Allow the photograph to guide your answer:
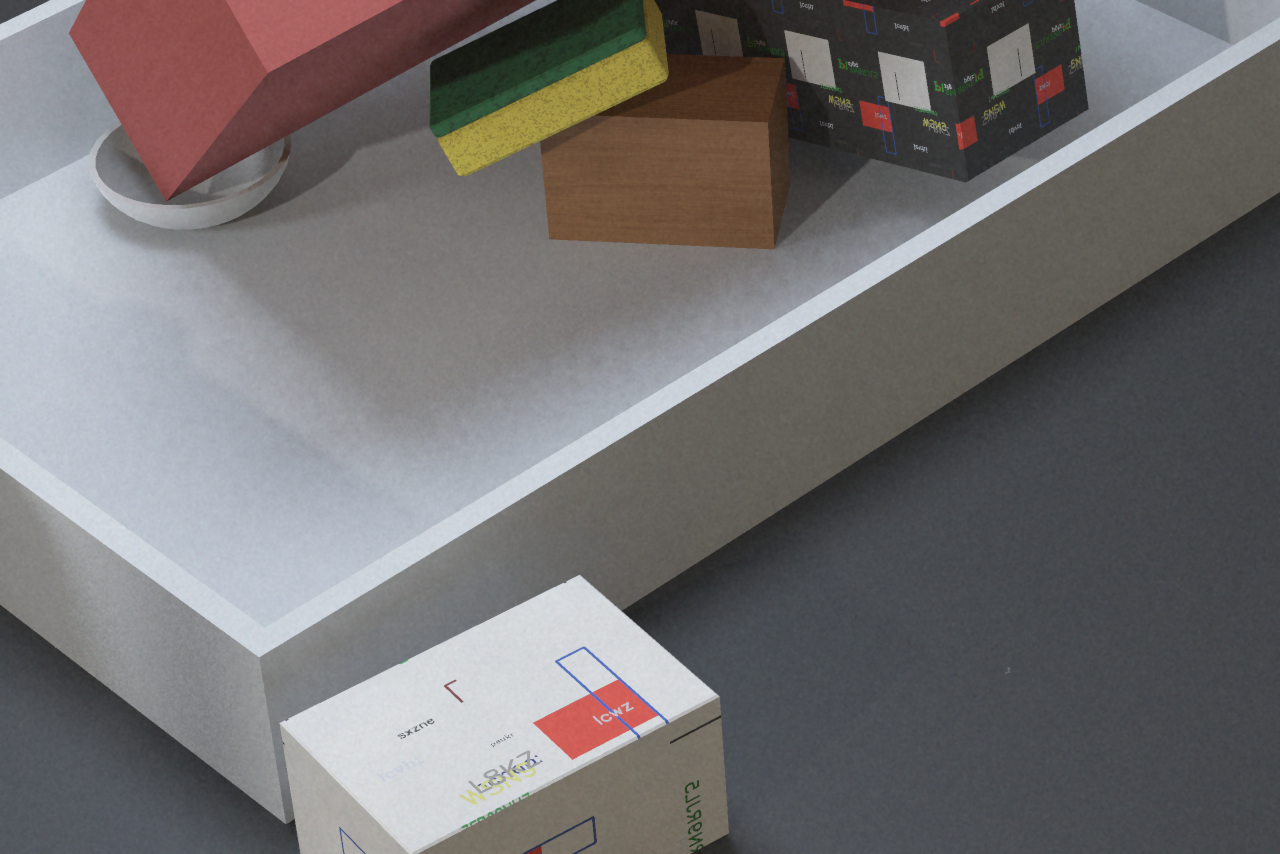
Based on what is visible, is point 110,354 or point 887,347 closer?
point 887,347

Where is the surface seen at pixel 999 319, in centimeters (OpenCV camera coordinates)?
(13.8, -4.1, 148.6)

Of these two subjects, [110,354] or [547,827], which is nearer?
[547,827]

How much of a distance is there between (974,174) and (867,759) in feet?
0.986

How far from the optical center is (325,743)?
1.258 metres

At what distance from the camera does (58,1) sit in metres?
1.622

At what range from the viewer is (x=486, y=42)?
156.0cm

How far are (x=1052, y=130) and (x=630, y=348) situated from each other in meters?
0.195

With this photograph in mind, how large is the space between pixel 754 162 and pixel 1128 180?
0.150 meters

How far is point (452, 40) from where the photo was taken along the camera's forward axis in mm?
1611

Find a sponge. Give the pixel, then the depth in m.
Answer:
(543, 76), 1.511 m

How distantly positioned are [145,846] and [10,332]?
0.313 metres

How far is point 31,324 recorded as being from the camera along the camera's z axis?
156.1cm

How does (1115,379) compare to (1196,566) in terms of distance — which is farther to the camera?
(1115,379)

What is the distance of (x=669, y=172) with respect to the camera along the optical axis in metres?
1.556

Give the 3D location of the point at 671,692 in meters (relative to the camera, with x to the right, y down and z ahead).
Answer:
(0.010, 0.087, 1.267)

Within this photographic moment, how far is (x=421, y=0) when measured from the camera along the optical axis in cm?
139.9

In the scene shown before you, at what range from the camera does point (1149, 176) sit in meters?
1.515
